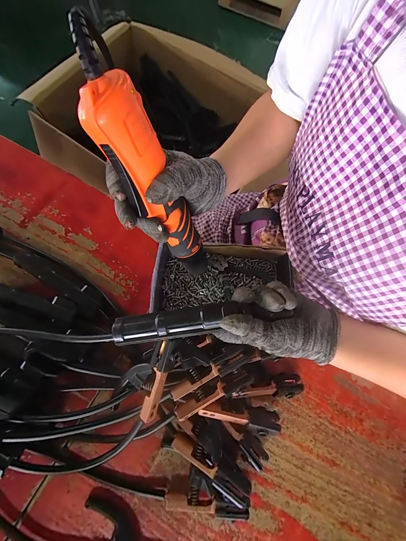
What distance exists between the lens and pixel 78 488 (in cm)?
31.7

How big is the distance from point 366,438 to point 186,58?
43.13 inches

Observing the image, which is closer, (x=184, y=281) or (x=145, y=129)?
(x=145, y=129)

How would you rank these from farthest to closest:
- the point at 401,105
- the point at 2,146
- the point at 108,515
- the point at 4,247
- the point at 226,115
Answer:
the point at 226,115 → the point at 2,146 → the point at 4,247 → the point at 108,515 → the point at 401,105

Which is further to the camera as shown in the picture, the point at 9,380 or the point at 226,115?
the point at 226,115

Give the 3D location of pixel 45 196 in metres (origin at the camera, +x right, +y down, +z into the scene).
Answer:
(-0.285, -0.134, 0.430)

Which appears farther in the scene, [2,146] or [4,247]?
[2,146]

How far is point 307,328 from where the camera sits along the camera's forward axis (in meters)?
0.239

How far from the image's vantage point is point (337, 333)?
0.795ft

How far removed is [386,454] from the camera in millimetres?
334

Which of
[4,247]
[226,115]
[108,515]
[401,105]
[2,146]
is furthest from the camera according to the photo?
[226,115]

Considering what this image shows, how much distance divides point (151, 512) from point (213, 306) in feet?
0.961

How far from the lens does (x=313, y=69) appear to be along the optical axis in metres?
0.260

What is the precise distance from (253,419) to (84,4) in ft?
7.478

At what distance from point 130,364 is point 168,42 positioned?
1.008m

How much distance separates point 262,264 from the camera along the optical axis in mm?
398

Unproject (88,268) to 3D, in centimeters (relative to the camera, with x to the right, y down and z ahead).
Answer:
(-19.0, -0.3, 39.7)

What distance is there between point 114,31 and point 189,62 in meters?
0.275

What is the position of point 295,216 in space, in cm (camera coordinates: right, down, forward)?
(11.5, -6.7, 29.7)

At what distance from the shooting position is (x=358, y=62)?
0.197 m

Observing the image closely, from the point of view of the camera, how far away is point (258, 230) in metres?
0.421

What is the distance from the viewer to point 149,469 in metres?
0.324

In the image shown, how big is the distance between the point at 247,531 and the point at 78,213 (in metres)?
0.532
